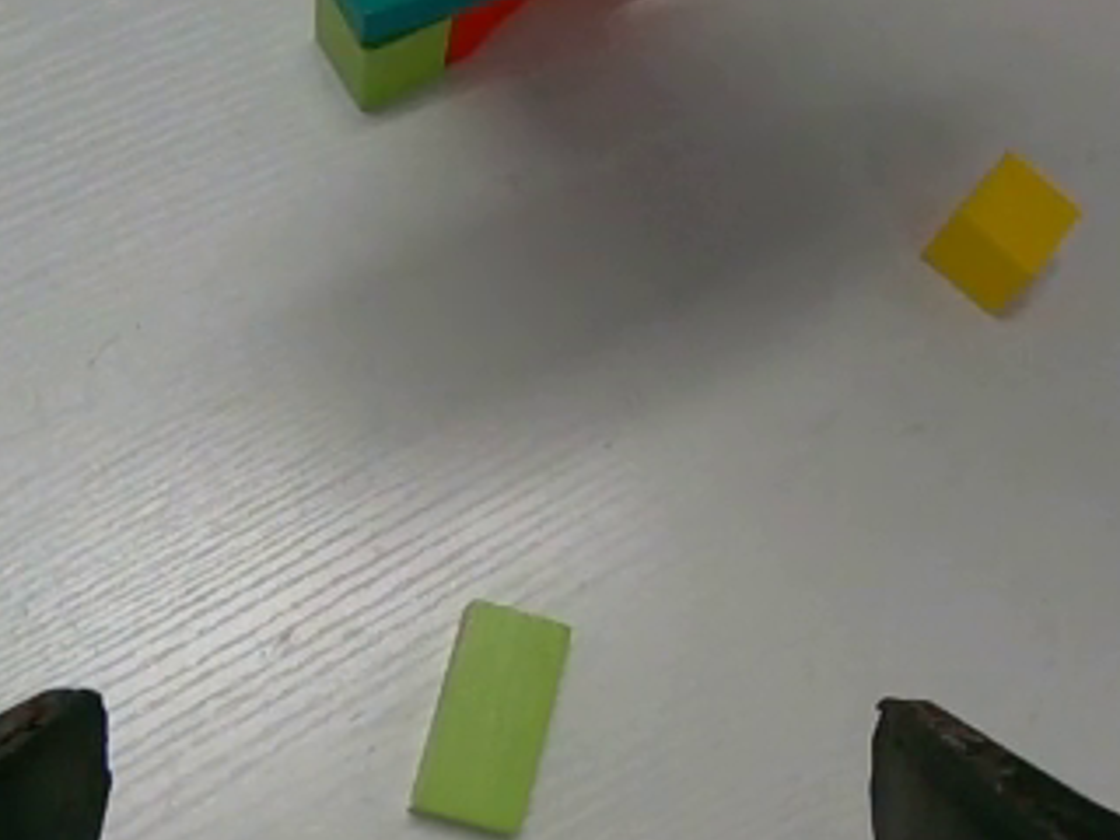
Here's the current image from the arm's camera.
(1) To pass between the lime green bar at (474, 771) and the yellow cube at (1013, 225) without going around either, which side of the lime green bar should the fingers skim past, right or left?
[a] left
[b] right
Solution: b
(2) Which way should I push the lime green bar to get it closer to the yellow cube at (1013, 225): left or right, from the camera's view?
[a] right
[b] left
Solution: a
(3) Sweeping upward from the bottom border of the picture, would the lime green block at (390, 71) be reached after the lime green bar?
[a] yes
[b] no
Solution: a
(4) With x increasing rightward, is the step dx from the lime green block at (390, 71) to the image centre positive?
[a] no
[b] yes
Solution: b
